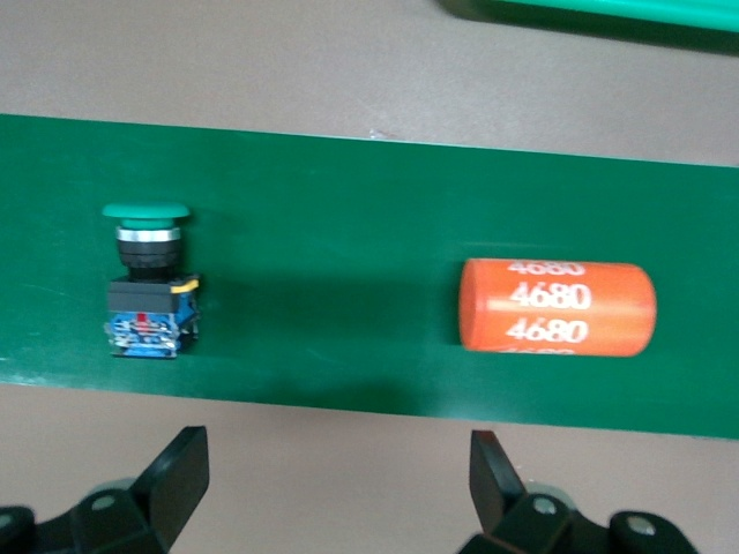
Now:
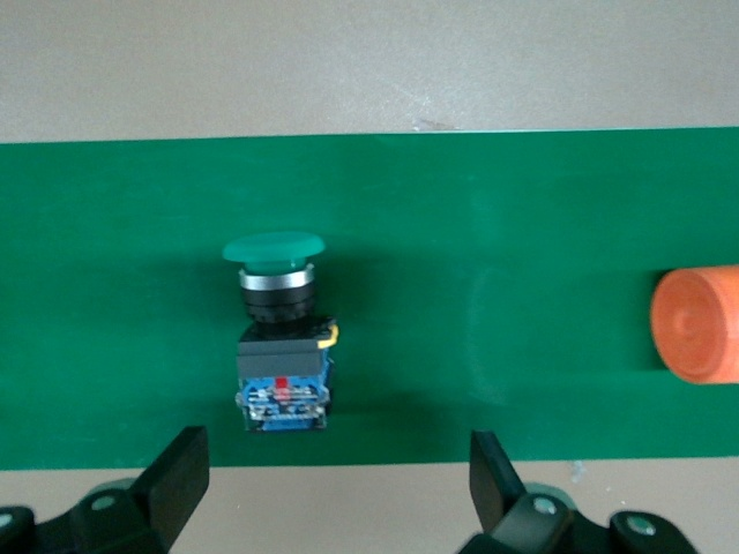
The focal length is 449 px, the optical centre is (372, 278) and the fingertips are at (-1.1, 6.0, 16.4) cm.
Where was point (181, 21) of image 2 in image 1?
[187, 31]
